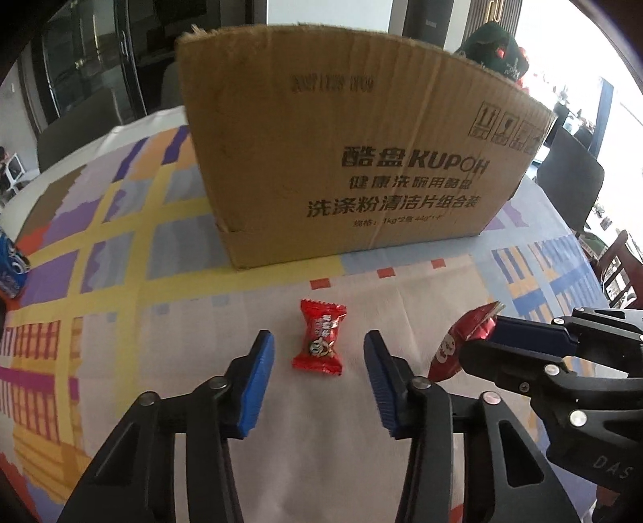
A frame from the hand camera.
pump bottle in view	no
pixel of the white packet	no white packet visible
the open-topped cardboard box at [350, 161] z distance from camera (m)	0.111
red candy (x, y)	[320, 339]
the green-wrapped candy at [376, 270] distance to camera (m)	no green-wrapped candy in view
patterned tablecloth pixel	[121, 281]
